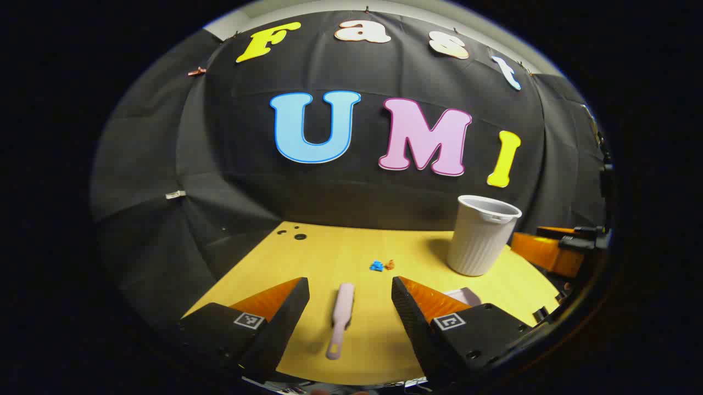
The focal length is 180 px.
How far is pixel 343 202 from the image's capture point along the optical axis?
73.6 centimetres

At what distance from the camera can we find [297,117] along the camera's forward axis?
1.868 ft

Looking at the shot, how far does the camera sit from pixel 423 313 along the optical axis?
8.1 centimetres

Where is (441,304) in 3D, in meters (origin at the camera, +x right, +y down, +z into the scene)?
(0.061, 0.080, 0.088)

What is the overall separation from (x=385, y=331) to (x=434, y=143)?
0.701 m

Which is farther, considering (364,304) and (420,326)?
(364,304)

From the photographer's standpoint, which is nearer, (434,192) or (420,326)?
(420,326)

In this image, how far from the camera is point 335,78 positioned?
491 millimetres

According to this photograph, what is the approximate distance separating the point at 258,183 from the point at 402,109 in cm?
68.7

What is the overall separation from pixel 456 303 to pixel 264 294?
0.138m

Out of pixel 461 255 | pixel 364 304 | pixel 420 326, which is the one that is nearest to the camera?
pixel 420 326

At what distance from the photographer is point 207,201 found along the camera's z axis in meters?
0.590

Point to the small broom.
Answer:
[340,318]

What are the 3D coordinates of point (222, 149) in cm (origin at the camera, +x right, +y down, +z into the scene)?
(-59.9, -27.0, 62.3)

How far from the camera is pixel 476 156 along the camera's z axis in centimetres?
58.2

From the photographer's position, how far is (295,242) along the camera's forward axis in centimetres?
64.6

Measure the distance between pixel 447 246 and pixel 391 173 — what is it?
447mm

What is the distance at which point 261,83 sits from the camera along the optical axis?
1.602 feet

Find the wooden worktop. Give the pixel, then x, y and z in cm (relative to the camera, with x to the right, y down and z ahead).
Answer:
[340,246], at (-4.0, 20.2, 65.5)
